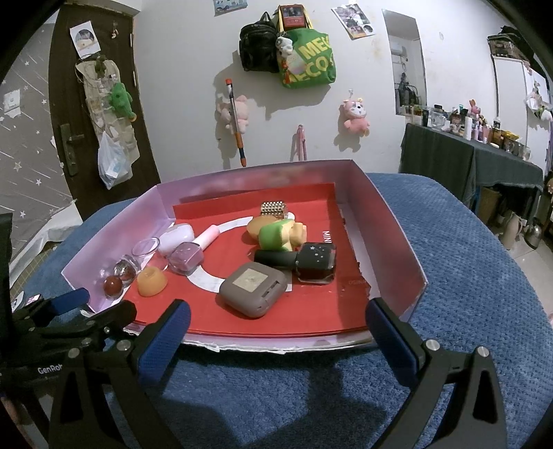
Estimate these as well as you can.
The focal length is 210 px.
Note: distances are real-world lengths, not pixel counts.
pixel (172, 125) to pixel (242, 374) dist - 1537 mm.
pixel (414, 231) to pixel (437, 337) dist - 149 mm.
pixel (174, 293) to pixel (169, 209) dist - 194 mm.
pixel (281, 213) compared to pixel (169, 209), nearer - Pixel (281, 213).
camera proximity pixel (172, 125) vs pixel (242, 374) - Pixel (242, 374).
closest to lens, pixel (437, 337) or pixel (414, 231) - Pixel (437, 337).
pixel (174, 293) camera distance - 197 mm.
